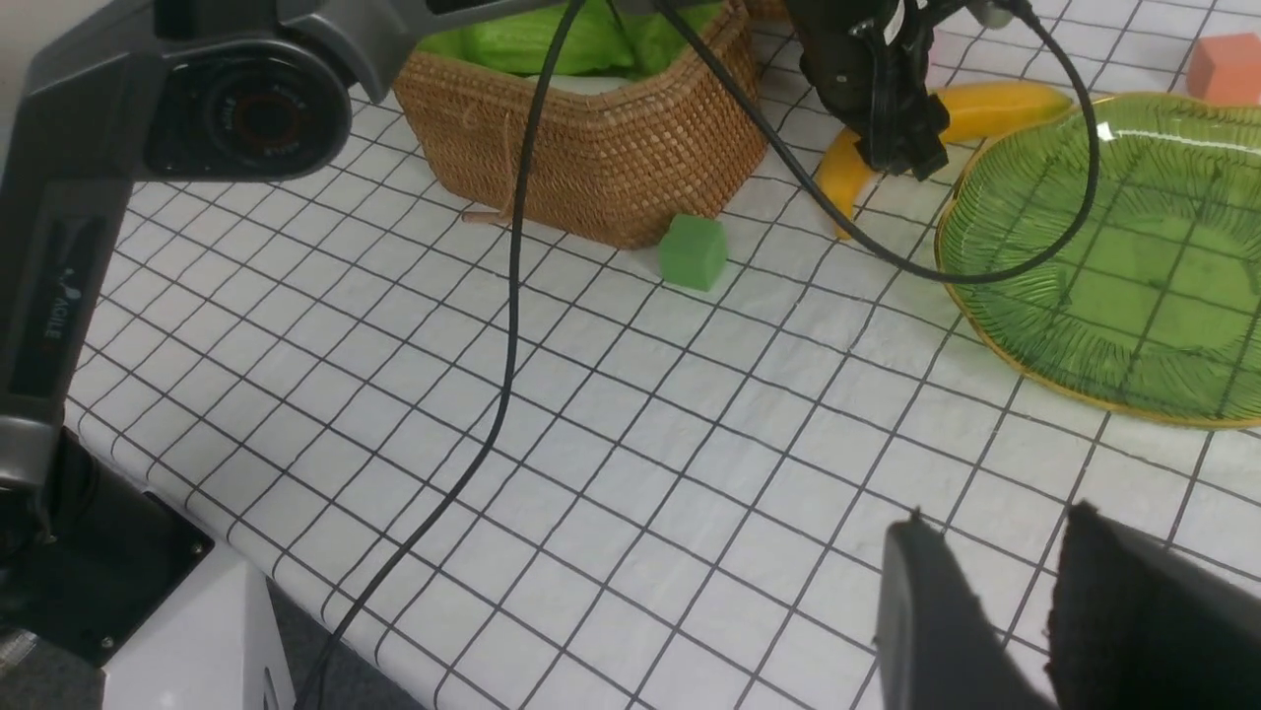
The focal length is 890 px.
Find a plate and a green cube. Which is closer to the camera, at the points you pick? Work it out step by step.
Plate: pixel (1123, 323), depth ≈ 52.8 cm
Green cube: pixel (690, 252), depth ≈ 59.1 cm
Comparison: 52.8 < 59.1
Closer: plate
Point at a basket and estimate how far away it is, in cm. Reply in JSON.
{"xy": [650, 149], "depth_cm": 57.5}
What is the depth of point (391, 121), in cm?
82.3
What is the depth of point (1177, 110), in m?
0.569
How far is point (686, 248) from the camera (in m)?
0.593
